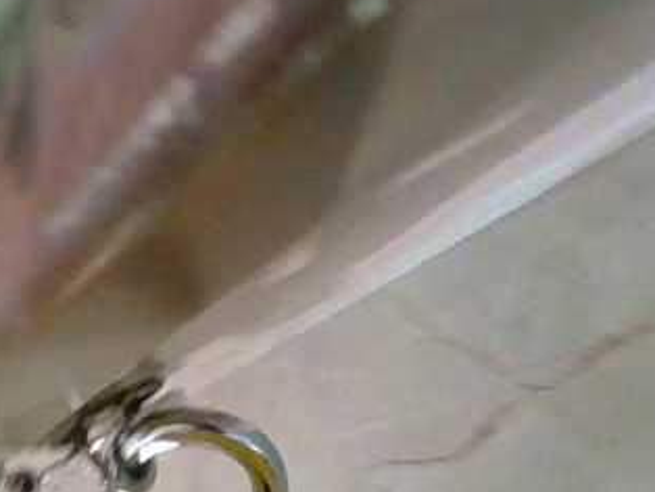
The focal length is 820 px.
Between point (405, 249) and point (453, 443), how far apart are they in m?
0.031

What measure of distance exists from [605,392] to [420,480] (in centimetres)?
3.5

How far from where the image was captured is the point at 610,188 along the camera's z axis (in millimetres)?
107

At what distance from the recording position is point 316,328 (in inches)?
5.48

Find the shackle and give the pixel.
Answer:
[213, 438]

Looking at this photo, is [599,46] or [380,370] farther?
[380,370]

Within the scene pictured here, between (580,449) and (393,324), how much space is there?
0.033 m

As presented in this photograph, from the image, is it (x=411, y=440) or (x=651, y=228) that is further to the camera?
(x=411, y=440)

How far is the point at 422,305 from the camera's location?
126 millimetres

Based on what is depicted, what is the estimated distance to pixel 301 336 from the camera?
0.465ft

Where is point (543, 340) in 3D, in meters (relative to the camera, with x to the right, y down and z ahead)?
(0.029, 0.013, 0.115)

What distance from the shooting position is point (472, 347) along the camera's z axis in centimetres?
12.2

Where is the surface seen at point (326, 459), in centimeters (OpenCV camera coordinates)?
(0.0, 3.8, 14.2)

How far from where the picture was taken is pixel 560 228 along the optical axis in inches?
4.38

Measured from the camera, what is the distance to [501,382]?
0.392ft

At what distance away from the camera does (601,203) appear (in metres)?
0.108
